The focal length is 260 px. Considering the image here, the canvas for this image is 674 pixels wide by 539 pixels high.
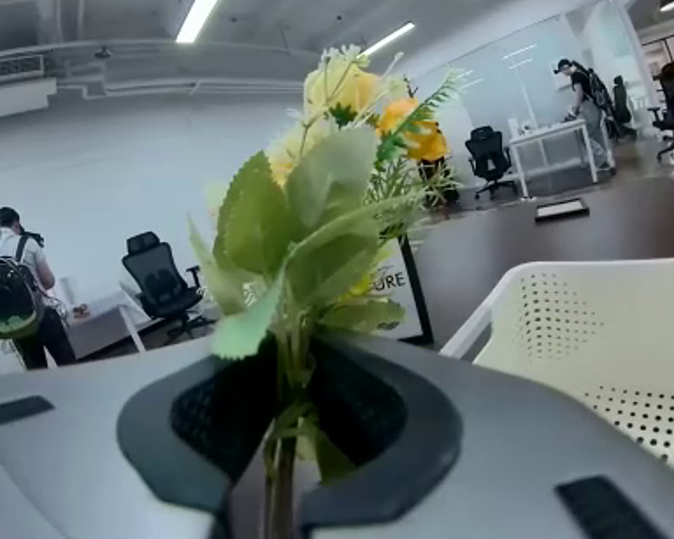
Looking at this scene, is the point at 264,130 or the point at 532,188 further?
the point at 264,130

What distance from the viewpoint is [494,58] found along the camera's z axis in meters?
3.095

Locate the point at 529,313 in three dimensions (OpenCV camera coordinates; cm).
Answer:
(21.5, 5.8, 28.0)

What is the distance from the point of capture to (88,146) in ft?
6.973

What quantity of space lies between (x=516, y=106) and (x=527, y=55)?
816mm

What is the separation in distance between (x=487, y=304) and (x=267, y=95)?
4.883 meters

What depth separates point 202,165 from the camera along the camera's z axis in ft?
10.523

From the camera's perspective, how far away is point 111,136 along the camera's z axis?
90.58 inches

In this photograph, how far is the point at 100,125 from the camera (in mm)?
2176

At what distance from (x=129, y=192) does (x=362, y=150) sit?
3.635 m

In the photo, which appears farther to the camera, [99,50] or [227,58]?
[227,58]

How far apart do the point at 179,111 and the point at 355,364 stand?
13.676 ft

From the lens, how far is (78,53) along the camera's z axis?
1.318 m

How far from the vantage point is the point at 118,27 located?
1639 mm

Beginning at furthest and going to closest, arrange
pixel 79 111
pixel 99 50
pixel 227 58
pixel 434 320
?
pixel 227 58 → pixel 79 111 → pixel 99 50 → pixel 434 320

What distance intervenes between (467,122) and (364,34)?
8.339ft

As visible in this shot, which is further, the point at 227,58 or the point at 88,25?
the point at 227,58

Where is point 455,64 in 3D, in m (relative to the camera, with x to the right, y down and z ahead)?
(2.160, -3.319, 3.495)

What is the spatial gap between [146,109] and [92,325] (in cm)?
284.9

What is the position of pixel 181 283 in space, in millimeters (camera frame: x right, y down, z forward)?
(-1602, 209, 2542)

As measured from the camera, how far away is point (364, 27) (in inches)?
137.76

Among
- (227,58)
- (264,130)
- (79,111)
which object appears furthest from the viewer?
(264,130)

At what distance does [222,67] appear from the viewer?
287.8 cm
